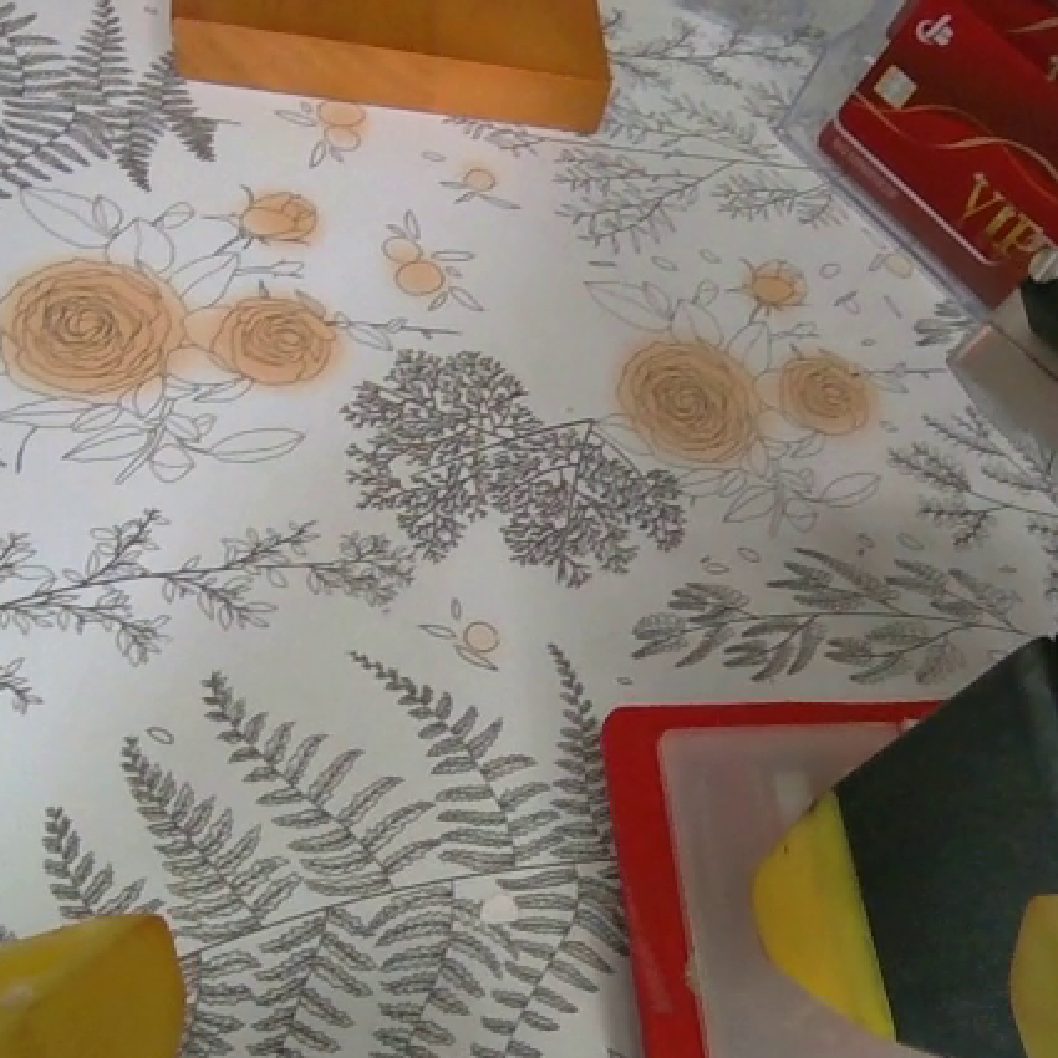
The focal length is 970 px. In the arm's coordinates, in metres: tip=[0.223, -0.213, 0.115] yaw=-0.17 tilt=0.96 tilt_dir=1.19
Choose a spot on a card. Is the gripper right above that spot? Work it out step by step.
Card: at (959, 138)
Going straight down, the gripper lands at: (443, 1025)
Gap right in the picture ≈ 0.136 m
Gap up in the picture ≈ 0.246 m
Picture right, in the arm's axes = (cos(yaw), sin(yaw)) = (cos(-0.17), sin(-0.17)) = (0.986, -0.169)
Picture up, in the arm's axes = (-sin(yaw), cos(yaw)) = (0.169, 0.986)
Move = gap right × picture right + gap up × picture up = 0.136 × (0.986, -0.169) + 0.246 × (0.169, 0.986) = (0.176, 0.220) m
Target = tip + move = (0.223, -0.213) + (0.176, 0.220) = (0.399, 0.007) m
Distance to move = √(0.176² + 0.220²) = 0.282 m
Lined up (within 0.02 m)? 0.282 ≥ 0.02, so no
